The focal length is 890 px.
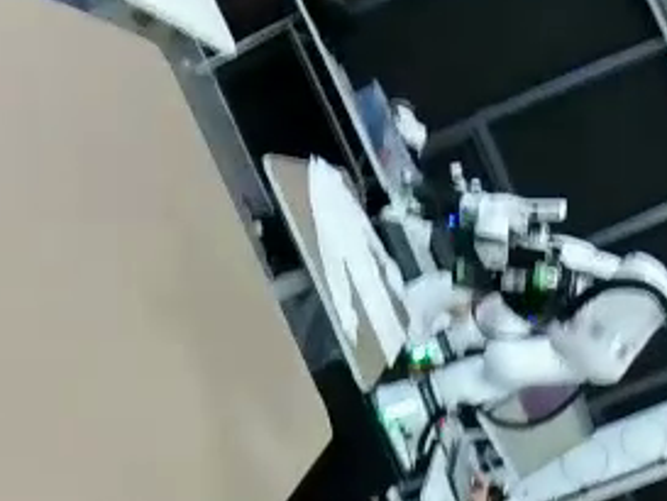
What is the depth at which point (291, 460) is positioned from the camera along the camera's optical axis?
100.0 cm

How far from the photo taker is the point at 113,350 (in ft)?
2.306

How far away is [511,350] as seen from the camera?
7.107 feet

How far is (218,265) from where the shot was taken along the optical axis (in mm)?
1049

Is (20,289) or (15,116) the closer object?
(20,289)

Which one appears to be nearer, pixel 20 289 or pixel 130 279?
pixel 20 289

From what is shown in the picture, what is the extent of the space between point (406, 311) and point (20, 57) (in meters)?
2.421

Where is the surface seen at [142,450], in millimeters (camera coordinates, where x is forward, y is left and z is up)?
(673, 150, -155)

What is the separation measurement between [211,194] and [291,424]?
315 millimetres

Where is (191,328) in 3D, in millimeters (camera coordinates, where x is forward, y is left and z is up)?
(882, 142, -77)

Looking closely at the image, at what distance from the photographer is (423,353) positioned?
2.830m

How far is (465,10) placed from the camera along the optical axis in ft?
15.282

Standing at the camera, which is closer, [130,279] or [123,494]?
[123,494]

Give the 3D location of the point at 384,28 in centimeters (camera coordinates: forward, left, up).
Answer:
(477.7, -28.0, 122.2)

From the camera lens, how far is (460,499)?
100.23 inches

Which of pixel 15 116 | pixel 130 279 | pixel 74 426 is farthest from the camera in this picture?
pixel 130 279

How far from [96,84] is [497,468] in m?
2.625

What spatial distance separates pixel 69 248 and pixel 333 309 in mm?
1370

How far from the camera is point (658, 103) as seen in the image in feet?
14.684

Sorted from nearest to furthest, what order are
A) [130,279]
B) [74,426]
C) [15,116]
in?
[74,426], [15,116], [130,279]

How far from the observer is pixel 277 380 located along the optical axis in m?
1.074

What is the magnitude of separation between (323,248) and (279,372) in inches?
44.19

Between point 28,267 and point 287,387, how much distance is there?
51.5 cm
